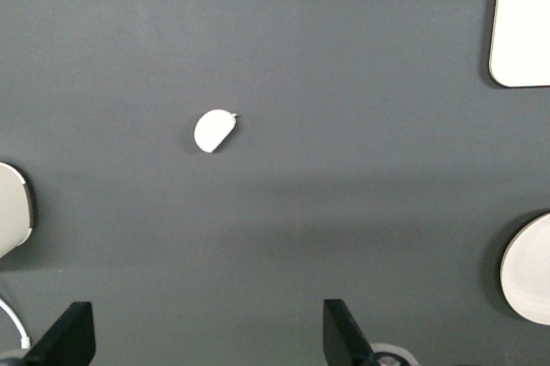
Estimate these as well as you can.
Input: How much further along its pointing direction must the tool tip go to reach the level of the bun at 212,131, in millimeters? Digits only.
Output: 386
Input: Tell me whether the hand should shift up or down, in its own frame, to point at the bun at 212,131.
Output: up
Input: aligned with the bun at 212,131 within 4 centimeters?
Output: No
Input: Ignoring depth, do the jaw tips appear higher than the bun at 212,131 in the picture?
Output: No
